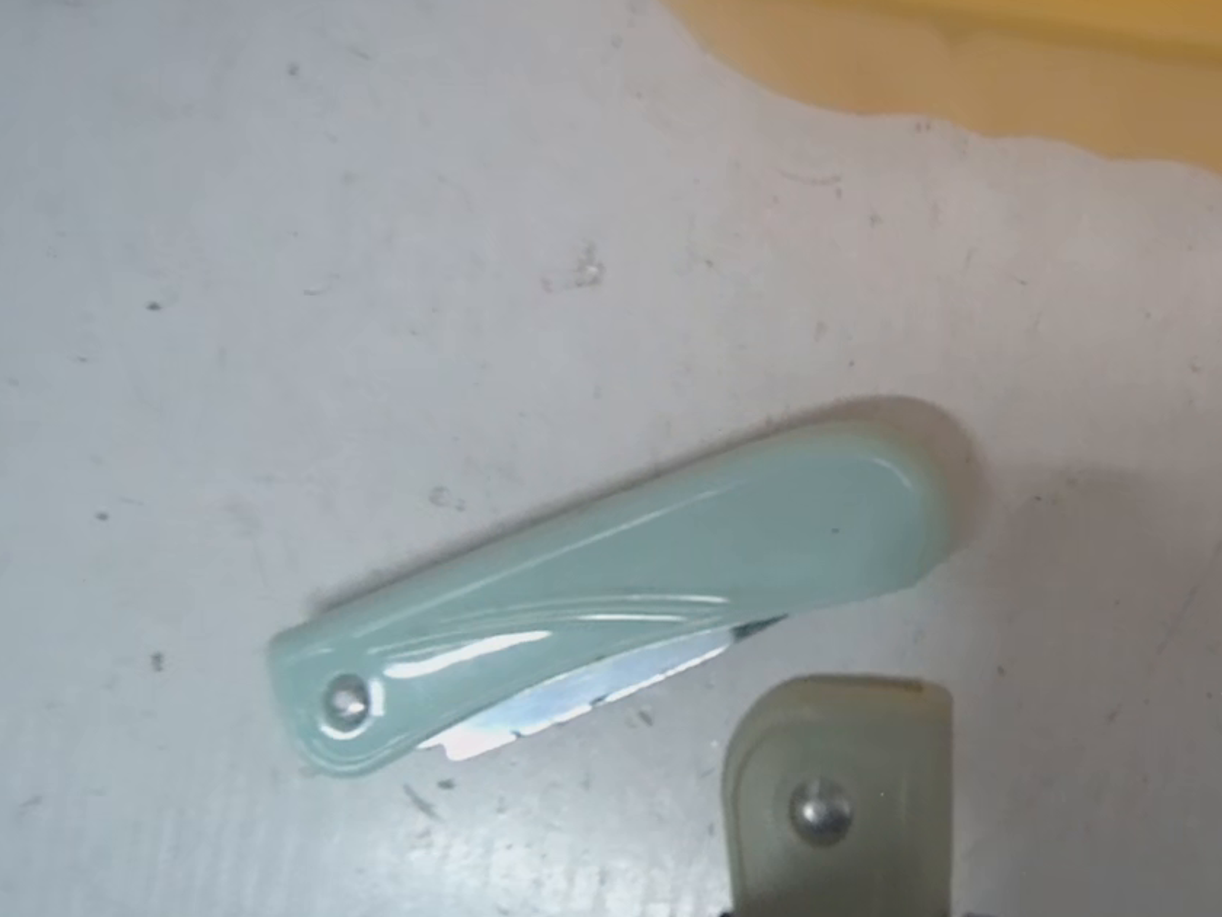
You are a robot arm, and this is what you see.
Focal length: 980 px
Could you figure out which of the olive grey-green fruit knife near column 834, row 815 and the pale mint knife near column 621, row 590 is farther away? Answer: The pale mint knife.
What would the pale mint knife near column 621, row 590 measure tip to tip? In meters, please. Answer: 0.099 meters.
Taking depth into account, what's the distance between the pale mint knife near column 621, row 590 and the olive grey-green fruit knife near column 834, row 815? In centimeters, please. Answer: 5.2 centimeters.
